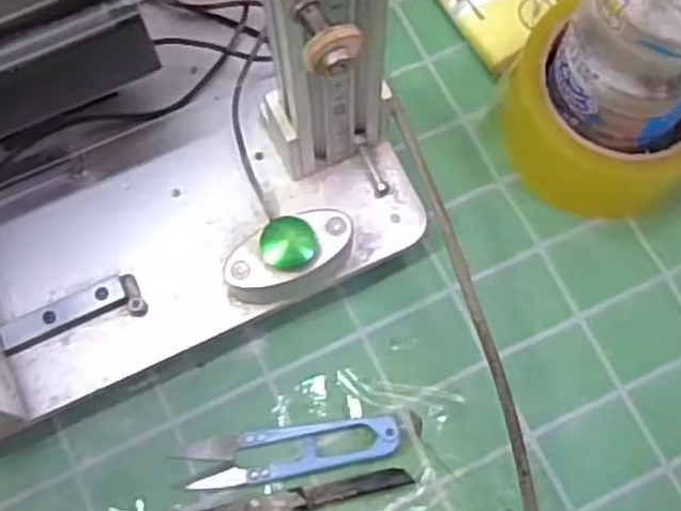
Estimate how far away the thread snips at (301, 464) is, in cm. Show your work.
Edges: (181, 456), (402, 418)
True span: about 10.0 cm
Apparent span = sqrt((402 - 181)^2 + (456 - 418)^2) = 224 px
Focal length: about 800 px
Depth = focal length * true span / apparent span = 800 * 10.0 / 224 = 35.7 cm
